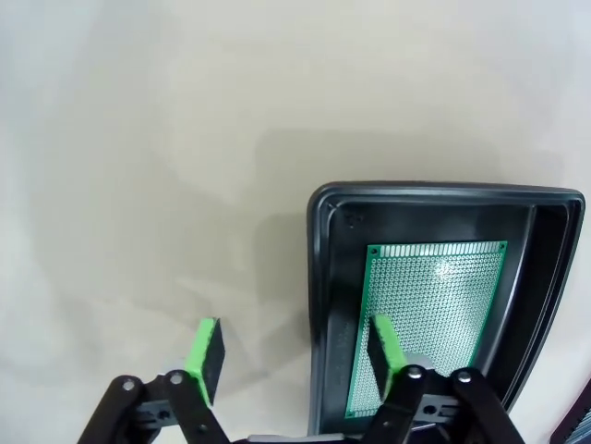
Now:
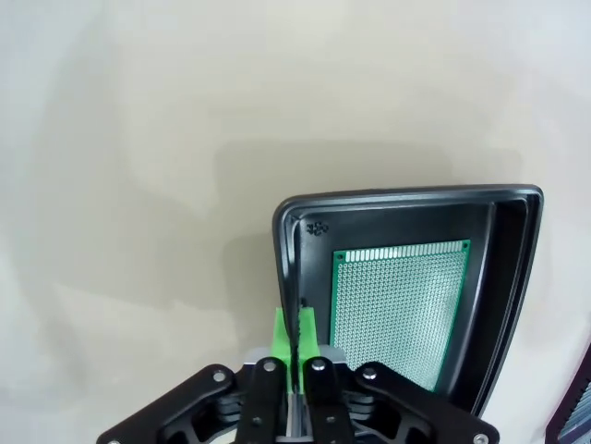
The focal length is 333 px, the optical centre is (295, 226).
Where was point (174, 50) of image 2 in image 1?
out of view
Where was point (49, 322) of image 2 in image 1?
[35, 275]
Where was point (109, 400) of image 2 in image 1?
[93, 364]
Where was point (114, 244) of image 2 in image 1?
[105, 190]
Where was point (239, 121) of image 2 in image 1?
[249, 59]
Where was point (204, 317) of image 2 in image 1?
[197, 278]
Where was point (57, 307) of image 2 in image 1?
[44, 259]
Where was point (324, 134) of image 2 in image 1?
[343, 79]
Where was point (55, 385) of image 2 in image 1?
[39, 344]
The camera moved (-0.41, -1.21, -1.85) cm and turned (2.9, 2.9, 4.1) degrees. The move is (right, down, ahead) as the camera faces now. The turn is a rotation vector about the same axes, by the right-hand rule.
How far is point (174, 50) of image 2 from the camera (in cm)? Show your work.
In image 1: out of view, so can't triangulate
Depth by eye: about 12.7 cm
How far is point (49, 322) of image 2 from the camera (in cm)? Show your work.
In image 1: (35, 275)
Lens distortion: too large to triangulate
Depth by eye: about 15.5 cm
